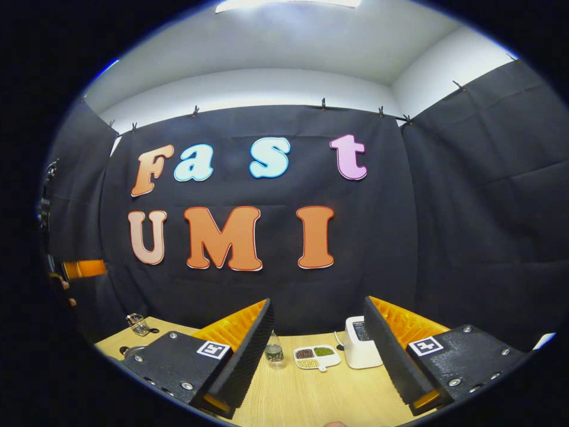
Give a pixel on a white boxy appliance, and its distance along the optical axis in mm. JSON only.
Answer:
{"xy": [357, 350], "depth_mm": 355}

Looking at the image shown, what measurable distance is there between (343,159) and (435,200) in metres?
0.52

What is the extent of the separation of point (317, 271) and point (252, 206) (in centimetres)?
42.9

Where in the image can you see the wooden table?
(315,397)

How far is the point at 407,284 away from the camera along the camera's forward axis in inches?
28.86

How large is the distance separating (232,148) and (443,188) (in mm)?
1045

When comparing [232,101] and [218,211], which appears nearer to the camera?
[218,211]

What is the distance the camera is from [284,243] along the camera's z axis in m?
0.80

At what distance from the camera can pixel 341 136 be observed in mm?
905

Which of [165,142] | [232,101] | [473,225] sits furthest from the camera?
[232,101]

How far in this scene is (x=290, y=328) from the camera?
28.74 inches

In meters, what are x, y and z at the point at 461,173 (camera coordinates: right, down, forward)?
(0.753, -0.212, 0.536)

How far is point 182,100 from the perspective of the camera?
1.09 m

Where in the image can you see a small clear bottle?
(274,350)

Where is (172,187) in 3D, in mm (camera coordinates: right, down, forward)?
(-569, -147, 829)

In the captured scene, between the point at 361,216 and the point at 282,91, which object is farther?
the point at 282,91

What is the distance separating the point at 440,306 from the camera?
1.756 feet

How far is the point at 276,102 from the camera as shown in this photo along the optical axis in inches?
41.50

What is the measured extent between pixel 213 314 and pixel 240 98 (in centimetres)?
154.2

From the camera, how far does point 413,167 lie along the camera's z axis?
840 mm
